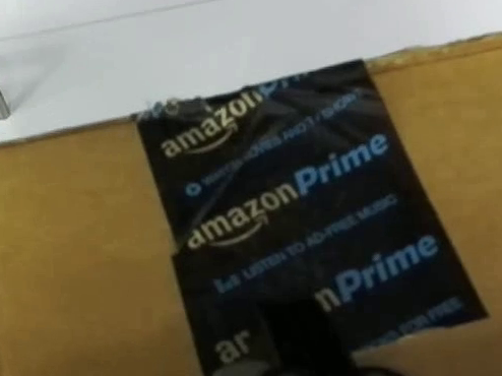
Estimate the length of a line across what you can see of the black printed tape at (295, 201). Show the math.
Real size ≈ 6.1 cm
Edge pixels: (177, 250), (422, 187)
Size in the image = √((422 - 177)² + (250 - 187)²) = 253 px
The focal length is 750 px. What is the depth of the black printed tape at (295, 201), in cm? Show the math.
Depth = focal length · real size / size in the image = 750 · 6.1 / 253 = 18.1 cm
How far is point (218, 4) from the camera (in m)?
0.478
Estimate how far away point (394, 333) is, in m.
0.163
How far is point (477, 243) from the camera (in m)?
0.172
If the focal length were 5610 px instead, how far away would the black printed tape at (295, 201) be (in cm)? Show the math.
Depth = focal length · real size / size in the image = 5610 · 6.1 / 253 = 135.3 cm
